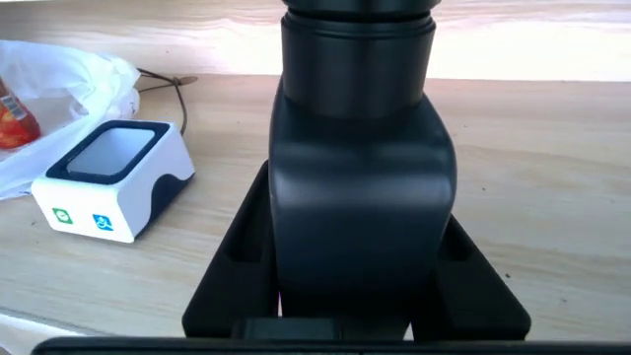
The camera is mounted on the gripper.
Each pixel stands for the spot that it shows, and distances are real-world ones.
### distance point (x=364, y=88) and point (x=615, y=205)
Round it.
35 cm.

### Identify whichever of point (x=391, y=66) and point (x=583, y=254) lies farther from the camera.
Point (x=583, y=254).

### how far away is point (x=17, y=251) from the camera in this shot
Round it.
30 cm.

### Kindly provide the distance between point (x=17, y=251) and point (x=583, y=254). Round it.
49 cm.

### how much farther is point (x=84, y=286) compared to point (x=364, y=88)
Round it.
20 cm.

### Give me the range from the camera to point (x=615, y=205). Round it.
29 cm.

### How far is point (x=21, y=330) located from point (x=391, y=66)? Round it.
34 cm.

